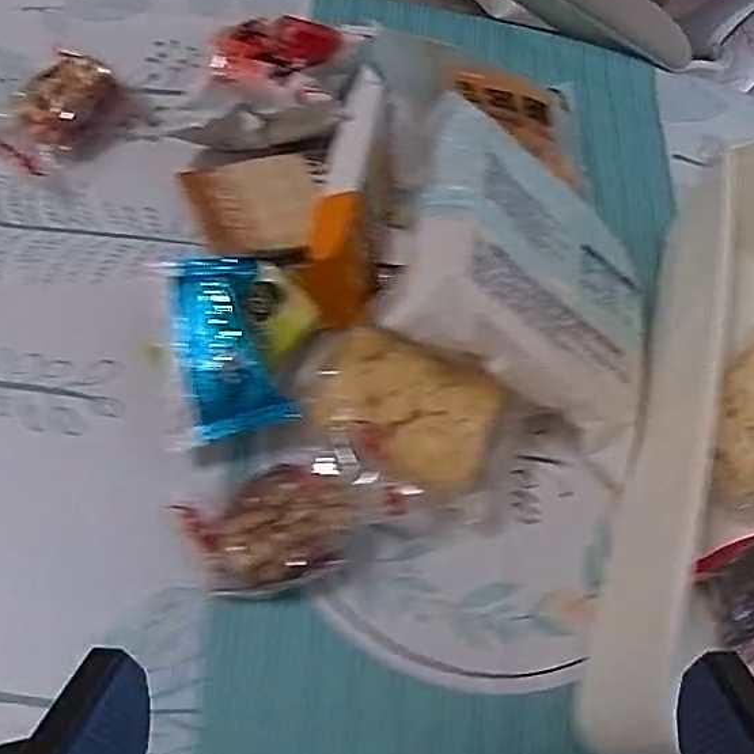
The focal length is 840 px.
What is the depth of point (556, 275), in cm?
35.6
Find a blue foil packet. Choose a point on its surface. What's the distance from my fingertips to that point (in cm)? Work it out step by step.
Where the fingertips would meet: pixel (402, 664), depth ~ 13.1 cm
Blue foil packet: pixel (223, 374), depth ~ 32.4 cm
Ahead = object depth - fingertip depth = 32.4 - 13.1 = 19.3 cm
Right of the fingertips ~ -7.1 cm
Down from the fingertips ~ -6.3 cm
Straight-line distance = sqrt(ahead**2 + right**2 + down**2) = sqrt(19.3**2 + (-7.1)**2 + (-6.3)**2) = 21.5 cm
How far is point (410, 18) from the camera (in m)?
0.485
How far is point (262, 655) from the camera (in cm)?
32.0
